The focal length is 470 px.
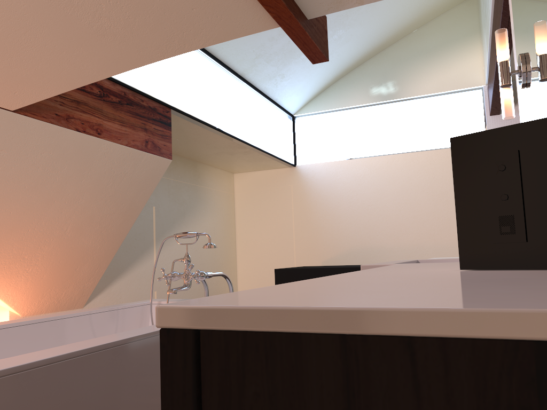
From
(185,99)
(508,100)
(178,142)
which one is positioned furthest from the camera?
(178,142)

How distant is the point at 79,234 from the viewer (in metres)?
2.91

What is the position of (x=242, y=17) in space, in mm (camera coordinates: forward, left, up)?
(2291, 151, 1000)

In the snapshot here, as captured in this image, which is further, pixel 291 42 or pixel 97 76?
pixel 291 42

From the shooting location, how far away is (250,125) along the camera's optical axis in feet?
14.8

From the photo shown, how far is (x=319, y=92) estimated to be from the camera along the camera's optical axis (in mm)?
5387

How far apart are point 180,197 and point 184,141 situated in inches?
28.6

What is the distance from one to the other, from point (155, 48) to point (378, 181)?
334 centimetres

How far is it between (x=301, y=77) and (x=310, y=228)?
64.3 inches

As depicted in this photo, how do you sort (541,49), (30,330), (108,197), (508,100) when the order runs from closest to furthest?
(541,49), (508,100), (30,330), (108,197)

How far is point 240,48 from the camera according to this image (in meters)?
3.99

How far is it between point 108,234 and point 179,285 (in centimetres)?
151

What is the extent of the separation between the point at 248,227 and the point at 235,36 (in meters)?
3.39

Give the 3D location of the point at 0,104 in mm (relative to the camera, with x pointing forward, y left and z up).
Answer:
(2028, 1169, 510)

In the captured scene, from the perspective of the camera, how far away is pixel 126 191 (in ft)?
9.88

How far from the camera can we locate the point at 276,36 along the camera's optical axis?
410cm

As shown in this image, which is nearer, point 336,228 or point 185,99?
point 185,99

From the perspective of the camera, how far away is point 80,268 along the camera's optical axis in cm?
312

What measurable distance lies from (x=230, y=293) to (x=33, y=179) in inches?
95.0

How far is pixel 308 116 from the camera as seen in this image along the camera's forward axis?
549 centimetres

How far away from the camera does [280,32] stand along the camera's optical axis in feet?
13.4

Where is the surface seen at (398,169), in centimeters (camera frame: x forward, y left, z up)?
(500, -132, 58)

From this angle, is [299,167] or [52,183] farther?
[299,167]
